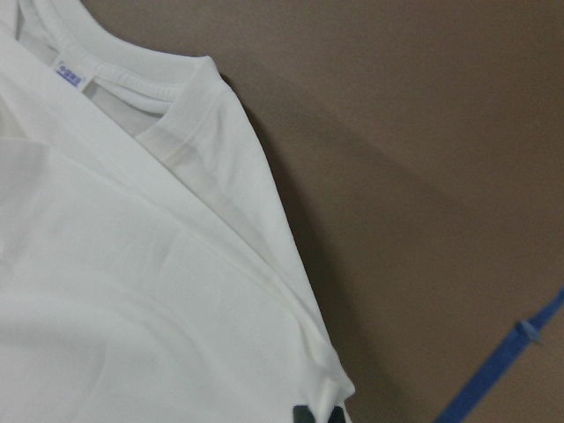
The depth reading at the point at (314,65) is 22 cm.
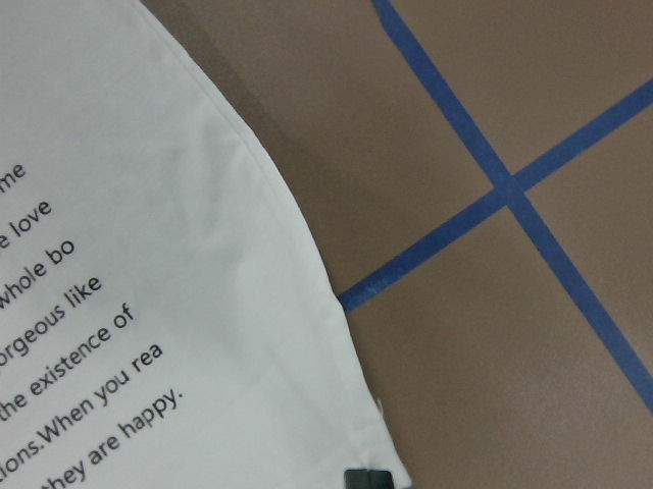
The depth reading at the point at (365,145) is 23 cm.
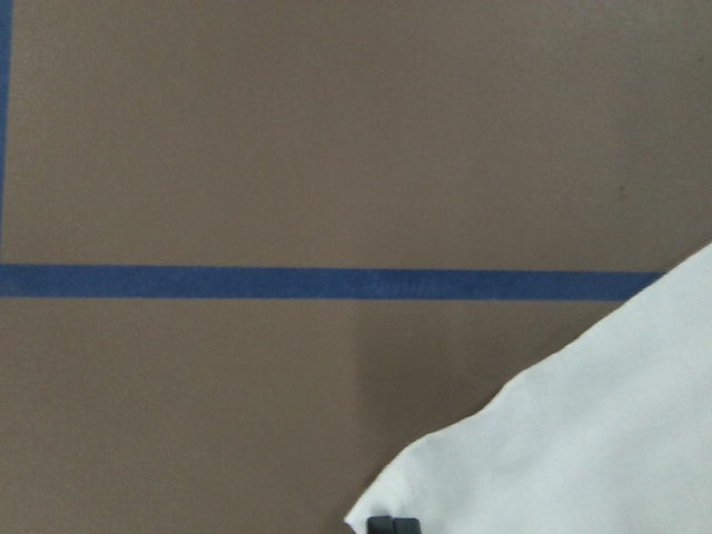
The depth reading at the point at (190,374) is 16 cm.
